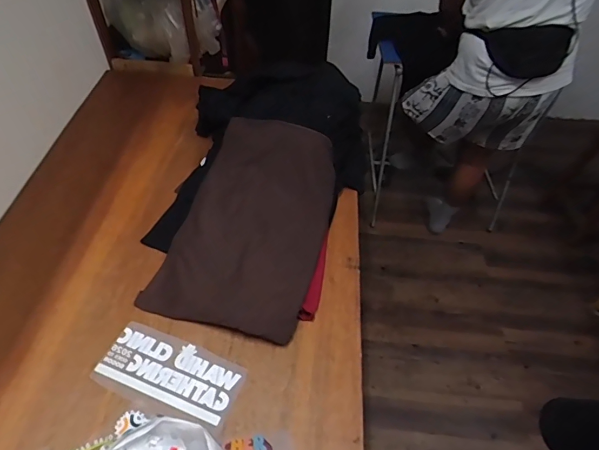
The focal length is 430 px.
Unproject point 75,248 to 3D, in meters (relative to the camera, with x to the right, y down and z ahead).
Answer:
(-0.540, 0.057, 1.031)

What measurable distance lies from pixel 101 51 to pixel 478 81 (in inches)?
51.57

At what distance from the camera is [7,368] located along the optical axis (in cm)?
83.6

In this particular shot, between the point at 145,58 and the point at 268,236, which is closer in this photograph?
the point at 268,236

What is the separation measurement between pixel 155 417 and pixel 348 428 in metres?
0.35

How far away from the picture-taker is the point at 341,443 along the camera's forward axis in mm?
766

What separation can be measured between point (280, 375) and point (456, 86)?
1.19 meters

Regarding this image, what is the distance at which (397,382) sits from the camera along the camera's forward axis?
1.66 meters

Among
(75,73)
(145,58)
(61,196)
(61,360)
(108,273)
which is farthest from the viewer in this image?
(145,58)

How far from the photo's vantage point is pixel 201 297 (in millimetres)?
945

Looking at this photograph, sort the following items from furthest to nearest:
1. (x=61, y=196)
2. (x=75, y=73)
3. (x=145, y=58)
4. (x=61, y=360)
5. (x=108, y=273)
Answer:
1. (x=145, y=58)
2. (x=75, y=73)
3. (x=61, y=196)
4. (x=108, y=273)
5. (x=61, y=360)

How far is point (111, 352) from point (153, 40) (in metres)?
1.09

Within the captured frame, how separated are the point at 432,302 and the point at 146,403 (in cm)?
144.2

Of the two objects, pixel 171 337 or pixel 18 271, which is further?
pixel 18 271

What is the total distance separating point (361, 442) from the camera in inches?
30.46

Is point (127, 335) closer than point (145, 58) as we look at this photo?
Yes

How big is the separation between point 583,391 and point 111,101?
2116 mm

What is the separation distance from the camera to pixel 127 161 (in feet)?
4.11

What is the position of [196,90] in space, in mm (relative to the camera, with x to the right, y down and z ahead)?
(-348, -455, 1440)

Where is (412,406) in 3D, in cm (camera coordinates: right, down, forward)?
(42.5, 68.5, 161.0)

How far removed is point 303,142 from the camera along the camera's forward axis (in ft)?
3.38

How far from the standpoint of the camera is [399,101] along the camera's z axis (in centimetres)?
184.0

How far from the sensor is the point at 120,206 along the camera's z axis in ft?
3.68
